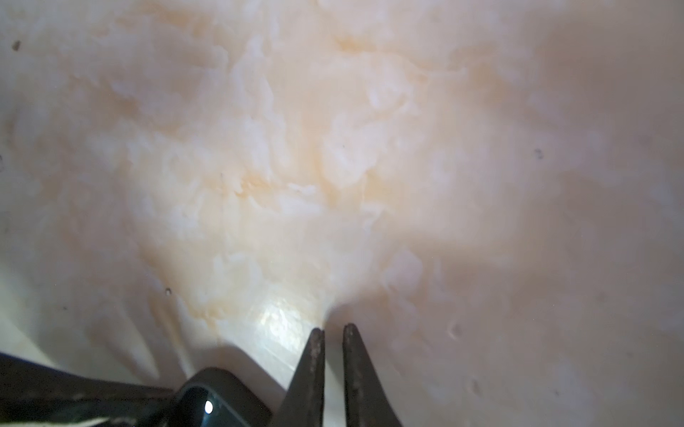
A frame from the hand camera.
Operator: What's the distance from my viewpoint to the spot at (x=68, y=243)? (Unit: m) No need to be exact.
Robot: 0.12m
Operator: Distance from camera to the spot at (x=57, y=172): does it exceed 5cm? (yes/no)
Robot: yes
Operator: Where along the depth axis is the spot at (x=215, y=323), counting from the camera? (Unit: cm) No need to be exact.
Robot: 10cm
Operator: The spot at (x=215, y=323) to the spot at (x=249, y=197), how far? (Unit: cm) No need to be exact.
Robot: 5cm
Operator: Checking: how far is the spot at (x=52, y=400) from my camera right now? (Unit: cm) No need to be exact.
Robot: 8cm
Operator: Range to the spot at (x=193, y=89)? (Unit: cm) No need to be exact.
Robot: 11cm
